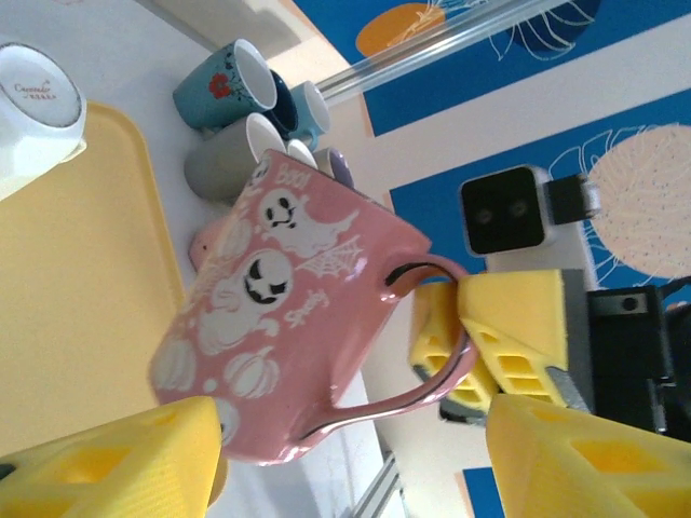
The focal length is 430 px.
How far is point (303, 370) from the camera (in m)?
0.16
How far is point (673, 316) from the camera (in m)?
0.22
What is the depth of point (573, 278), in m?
0.15
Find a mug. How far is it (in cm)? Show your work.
Pixel: (303, 277)
Edges: (257, 463), (392, 213)
Apparent size = √((392 - 257)² + (463 - 213)²) = 284 px
Real size ≈ 10.9 cm
Depth = focal length × real size / apparent size = 430 × 10.9 / 284 = 16.5 cm
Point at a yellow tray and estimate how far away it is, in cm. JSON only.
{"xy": [92, 285], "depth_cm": 34.4}
